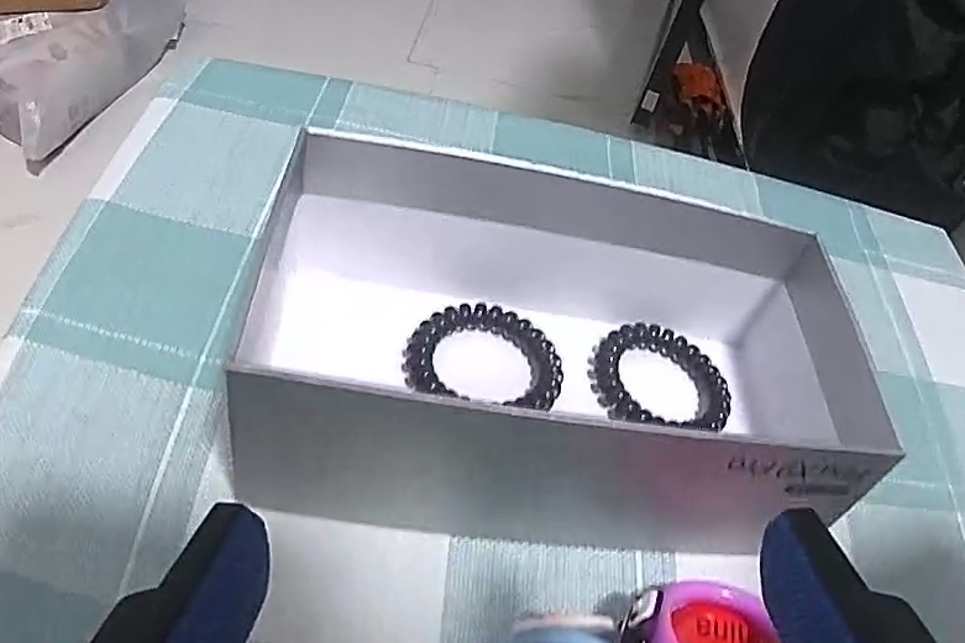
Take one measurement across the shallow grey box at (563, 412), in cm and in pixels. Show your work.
Physical size ≈ 11.4 cm
Opposite edges: (544, 541), (598, 178)
Apparent size = sqrt((598 - 544)^2 + (541 - 178)^2) = 367 px
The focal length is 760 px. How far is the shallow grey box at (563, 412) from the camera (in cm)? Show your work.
Distance = focal length * physical size / apparent size = 760 * 11.4 / 367 = 23.6 cm
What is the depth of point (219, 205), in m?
0.28
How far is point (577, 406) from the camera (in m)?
0.25
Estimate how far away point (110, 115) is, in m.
0.92
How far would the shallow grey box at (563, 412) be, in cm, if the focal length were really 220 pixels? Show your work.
Distance = focal length * physical size / apparent size = 220 * 11.4 / 367 = 6.8 cm
